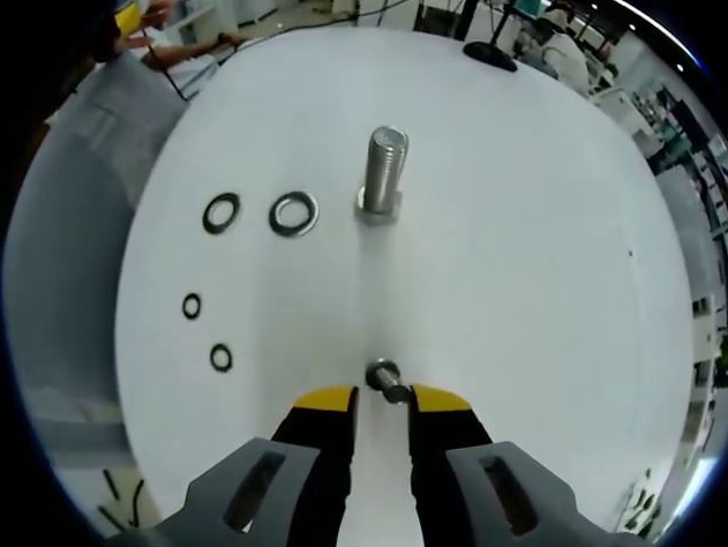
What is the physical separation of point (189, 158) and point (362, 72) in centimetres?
22.0

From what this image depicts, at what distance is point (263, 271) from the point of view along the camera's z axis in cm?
15.1

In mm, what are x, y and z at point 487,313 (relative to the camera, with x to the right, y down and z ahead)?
(83, 27, 149)

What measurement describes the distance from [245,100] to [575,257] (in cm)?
38.5

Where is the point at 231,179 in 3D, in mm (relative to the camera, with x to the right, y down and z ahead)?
(-110, -78, 171)

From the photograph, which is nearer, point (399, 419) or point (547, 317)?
point (399, 419)

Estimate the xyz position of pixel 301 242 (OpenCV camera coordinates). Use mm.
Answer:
(-41, -20, 158)

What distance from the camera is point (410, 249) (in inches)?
6.27

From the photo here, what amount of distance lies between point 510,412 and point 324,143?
0.834 ft

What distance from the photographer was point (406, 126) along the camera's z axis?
0.194 metres

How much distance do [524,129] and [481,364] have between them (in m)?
0.275

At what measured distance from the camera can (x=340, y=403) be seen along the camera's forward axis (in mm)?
90

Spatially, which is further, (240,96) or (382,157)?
(240,96)

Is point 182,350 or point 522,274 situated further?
point 522,274

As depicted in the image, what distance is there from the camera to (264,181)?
171 mm

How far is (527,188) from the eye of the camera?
0.603 ft

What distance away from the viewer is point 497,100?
22.7cm

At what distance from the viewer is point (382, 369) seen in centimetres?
13.6

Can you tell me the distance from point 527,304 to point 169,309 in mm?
270

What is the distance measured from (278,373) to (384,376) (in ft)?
0.211

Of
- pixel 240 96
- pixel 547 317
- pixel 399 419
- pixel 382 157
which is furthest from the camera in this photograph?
pixel 240 96

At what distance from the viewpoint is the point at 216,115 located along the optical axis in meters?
0.198

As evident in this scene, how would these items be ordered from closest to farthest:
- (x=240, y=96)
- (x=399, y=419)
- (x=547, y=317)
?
(x=399, y=419), (x=547, y=317), (x=240, y=96)
